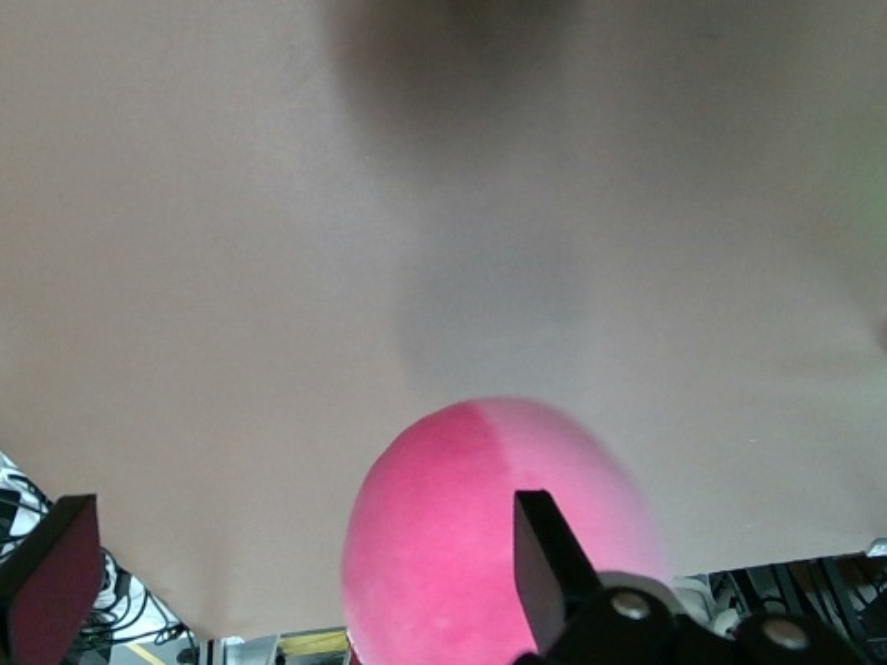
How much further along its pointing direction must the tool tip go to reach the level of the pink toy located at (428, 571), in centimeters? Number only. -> 10.4
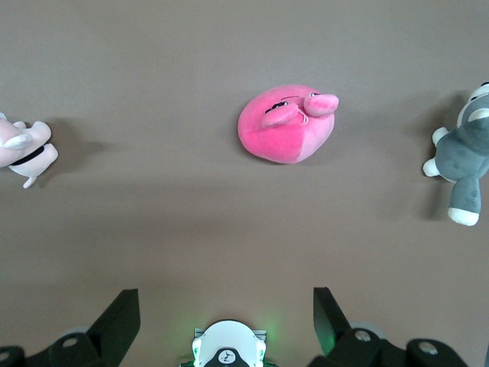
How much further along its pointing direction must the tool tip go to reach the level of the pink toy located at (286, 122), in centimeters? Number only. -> 35.4
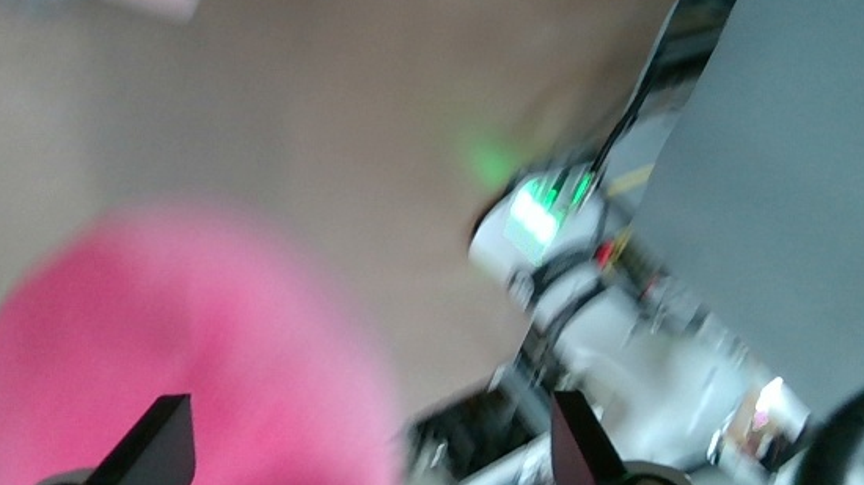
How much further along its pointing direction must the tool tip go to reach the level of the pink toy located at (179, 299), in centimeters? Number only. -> 9.8
